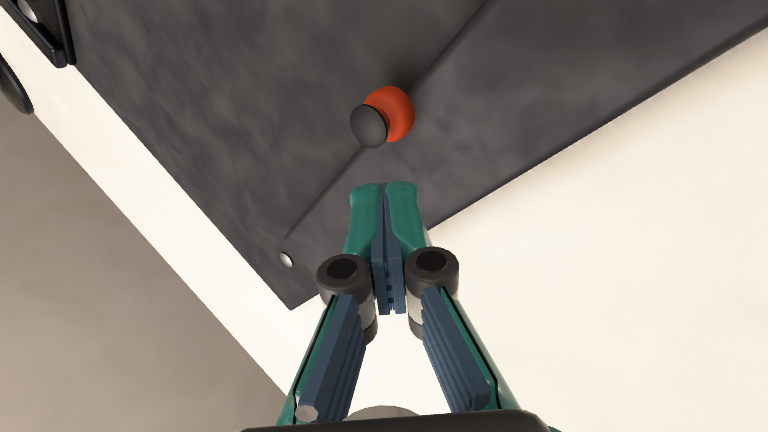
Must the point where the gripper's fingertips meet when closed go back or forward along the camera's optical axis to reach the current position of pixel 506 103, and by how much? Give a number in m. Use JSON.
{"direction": "forward", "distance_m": 0.049}

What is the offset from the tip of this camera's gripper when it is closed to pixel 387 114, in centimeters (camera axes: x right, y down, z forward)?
(0.1, -6.3, 7.6)

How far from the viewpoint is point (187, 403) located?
65.04 inches

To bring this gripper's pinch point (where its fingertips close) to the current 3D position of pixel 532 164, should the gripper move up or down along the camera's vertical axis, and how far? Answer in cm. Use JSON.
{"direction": "up", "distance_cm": 3.2}

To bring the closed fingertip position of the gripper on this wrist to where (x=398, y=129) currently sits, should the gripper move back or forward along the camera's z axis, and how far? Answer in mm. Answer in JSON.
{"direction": "forward", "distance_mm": 81}

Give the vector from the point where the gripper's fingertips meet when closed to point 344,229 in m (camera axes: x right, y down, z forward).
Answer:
(-0.036, 0.007, 0.193)

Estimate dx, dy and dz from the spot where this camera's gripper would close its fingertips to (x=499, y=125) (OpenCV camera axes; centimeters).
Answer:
(5.9, -5.2, 5.8)

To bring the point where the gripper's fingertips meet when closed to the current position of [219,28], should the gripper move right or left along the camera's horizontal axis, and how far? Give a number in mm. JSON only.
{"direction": "left", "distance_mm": 136}

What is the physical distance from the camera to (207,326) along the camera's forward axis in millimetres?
1809

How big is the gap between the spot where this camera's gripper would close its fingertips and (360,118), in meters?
0.10

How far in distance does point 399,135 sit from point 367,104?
28 millimetres

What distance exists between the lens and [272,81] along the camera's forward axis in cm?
30.1

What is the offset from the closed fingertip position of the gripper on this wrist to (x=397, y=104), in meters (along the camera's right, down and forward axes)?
(0.007, -0.068, 0.075)

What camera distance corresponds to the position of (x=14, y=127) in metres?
1.73

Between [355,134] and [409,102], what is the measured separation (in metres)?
0.04

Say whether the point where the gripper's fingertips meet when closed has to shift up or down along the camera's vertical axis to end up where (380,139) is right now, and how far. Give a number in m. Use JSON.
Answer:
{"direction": "up", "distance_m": 0.048}

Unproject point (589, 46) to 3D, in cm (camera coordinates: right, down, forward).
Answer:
(8.5, -7.0, 15.3)

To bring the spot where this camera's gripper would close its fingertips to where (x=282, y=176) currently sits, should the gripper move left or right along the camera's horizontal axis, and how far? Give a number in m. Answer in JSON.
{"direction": "left", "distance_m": 0.102}

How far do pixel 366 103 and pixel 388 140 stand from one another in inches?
1.00

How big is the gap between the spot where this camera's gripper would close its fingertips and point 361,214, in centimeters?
1.6
